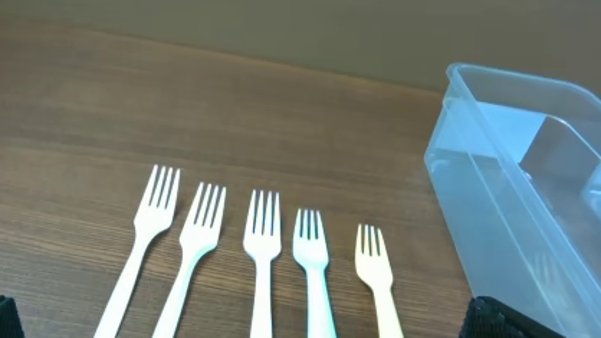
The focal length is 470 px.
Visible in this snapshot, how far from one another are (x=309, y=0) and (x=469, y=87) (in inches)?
9.05

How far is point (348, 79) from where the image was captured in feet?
2.019

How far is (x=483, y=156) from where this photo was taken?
0.361 meters

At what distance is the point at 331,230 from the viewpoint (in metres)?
0.374

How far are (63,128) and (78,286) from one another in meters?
0.186

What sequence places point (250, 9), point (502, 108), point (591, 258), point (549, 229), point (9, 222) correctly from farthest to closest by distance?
point (250, 9) > point (502, 108) > point (591, 258) > point (9, 222) > point (549, 229)

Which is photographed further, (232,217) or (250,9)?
(250,9)

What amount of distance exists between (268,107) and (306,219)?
0.597ft

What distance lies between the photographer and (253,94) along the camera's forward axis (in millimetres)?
531

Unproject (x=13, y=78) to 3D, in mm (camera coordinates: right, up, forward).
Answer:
(-302, 95, 455)

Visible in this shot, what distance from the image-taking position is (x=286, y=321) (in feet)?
0.973

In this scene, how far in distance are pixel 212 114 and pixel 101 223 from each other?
0.187m

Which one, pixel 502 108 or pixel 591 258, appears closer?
pixel 591 258

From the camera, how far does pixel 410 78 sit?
0.633 metres

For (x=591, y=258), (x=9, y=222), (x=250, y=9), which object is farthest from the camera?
(x=250, y=9)

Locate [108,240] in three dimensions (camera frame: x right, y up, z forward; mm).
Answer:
(-134, -50, 313)

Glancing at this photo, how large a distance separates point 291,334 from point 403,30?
431mm

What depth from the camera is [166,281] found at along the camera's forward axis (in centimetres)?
29.8

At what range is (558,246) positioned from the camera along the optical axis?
261 millimetres

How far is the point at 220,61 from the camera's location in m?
0.586

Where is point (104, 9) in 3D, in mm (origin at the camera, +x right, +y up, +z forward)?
(-256, 209, 576)

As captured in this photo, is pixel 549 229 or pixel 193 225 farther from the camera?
pixel 193 225

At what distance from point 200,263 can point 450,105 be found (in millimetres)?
263
